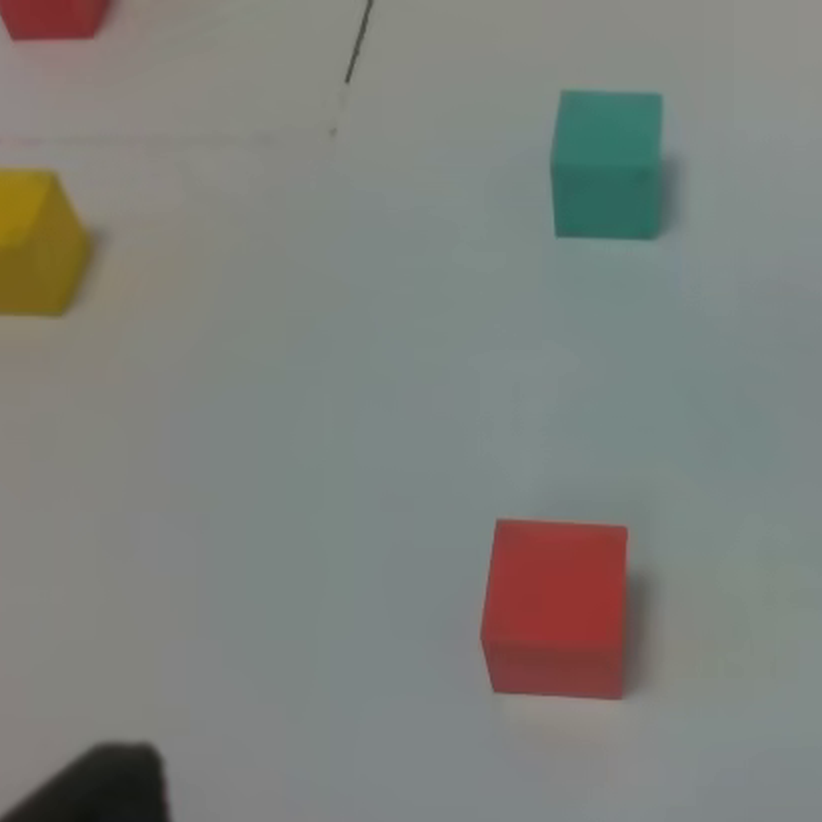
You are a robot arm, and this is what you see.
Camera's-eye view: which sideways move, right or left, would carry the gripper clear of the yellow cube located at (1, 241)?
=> Right.
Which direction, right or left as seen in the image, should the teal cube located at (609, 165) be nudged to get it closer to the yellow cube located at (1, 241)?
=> Left.
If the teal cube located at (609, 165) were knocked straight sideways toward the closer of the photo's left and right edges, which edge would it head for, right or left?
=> Right.
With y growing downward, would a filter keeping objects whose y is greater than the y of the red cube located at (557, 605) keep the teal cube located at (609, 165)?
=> No.
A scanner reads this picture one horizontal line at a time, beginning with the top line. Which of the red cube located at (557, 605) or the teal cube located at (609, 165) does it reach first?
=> The teal cube.
